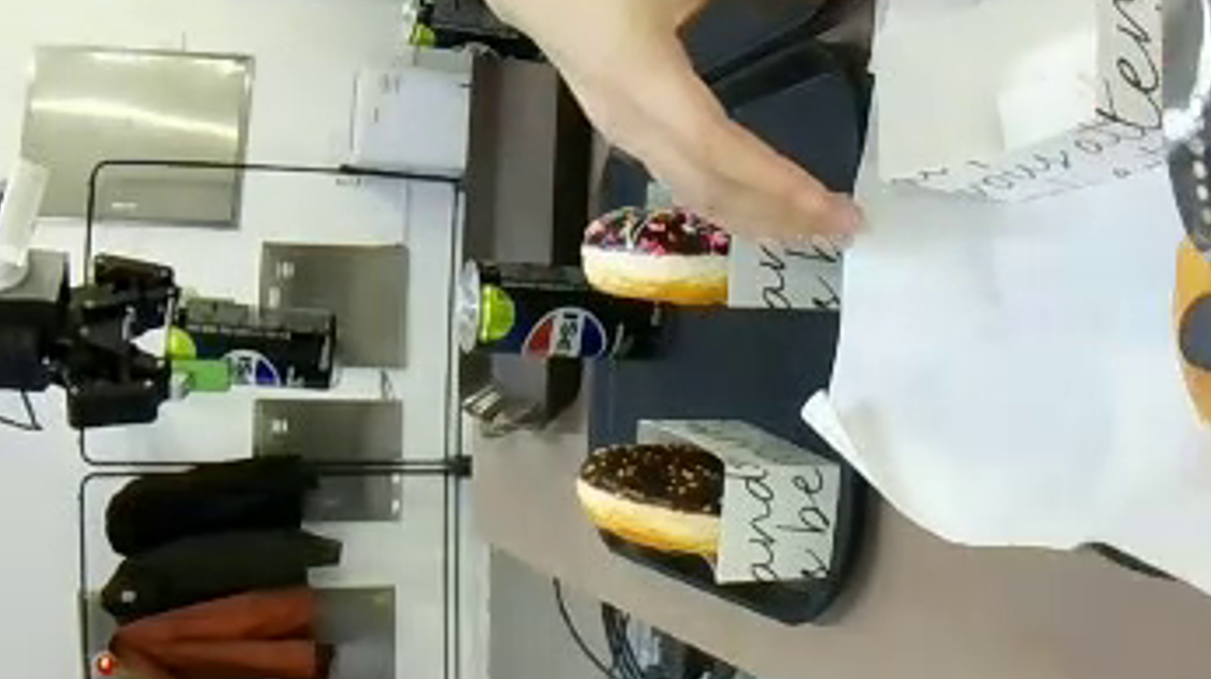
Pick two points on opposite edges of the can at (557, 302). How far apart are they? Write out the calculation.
True size ~ 5.3 cm
Opposite edges: (553, 359), (560, 268)
Apparent size = sqrt((560 - 553)**2 + (359 - 268)**2) = 91 px
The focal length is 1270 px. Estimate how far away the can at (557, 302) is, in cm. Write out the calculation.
Distance = focal length * true size / apparent size = 1270 * 5.3 / 91 = 74.0 cm
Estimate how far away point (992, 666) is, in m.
0.46
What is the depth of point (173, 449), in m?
3.37
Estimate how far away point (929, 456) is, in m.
0.43
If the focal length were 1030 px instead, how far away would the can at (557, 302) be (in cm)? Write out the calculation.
Distance = focal length * true size / apparent size = 1030 * 5.3 / 91 = 60.0 cm
